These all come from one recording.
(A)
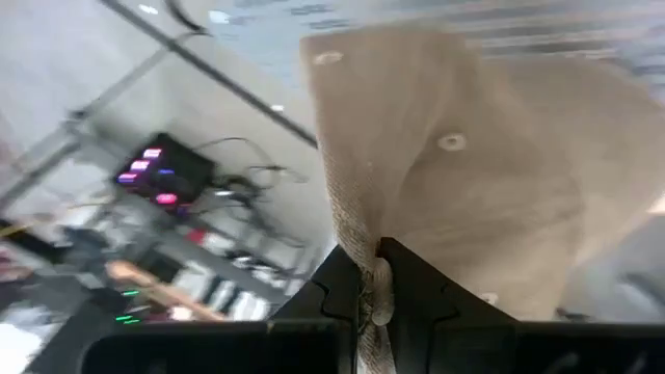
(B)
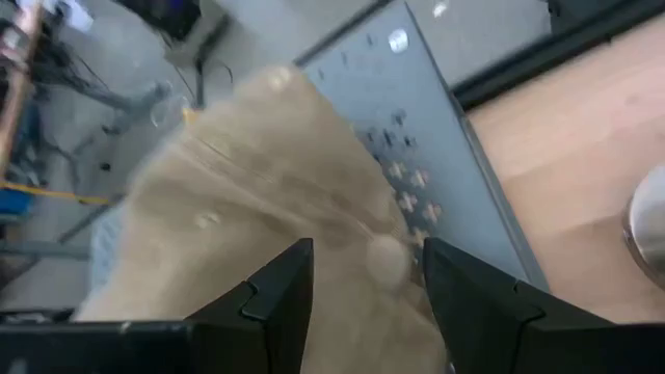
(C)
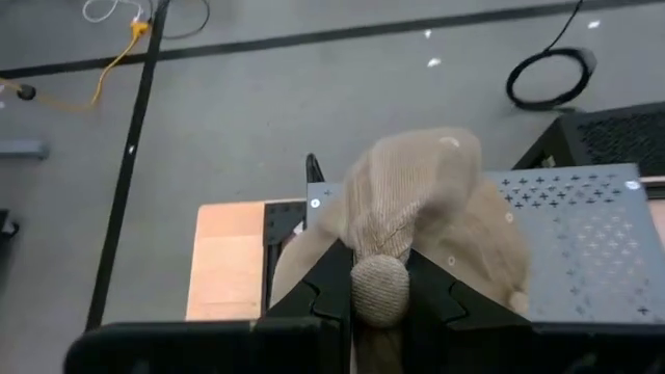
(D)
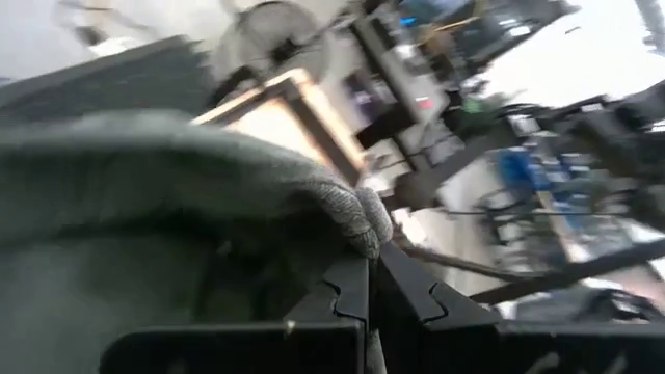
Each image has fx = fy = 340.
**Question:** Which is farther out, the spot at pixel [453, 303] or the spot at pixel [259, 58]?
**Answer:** the spot at pixel [259, 58]

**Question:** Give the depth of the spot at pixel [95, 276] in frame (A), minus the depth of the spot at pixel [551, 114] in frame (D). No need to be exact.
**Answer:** 188 cm

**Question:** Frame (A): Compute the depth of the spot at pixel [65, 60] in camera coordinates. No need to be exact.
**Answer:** ~210 cm

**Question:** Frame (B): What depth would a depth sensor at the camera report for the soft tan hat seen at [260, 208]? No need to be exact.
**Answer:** ~13 cm

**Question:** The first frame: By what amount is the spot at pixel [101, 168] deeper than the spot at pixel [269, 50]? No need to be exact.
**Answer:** ~260 cm

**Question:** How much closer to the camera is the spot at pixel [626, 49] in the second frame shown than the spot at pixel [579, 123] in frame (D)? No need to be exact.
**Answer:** 25 cm

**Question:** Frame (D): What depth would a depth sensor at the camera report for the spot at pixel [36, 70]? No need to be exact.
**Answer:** ~119 cm

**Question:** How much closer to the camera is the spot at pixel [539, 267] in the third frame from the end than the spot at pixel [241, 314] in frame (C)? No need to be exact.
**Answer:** 22 cm

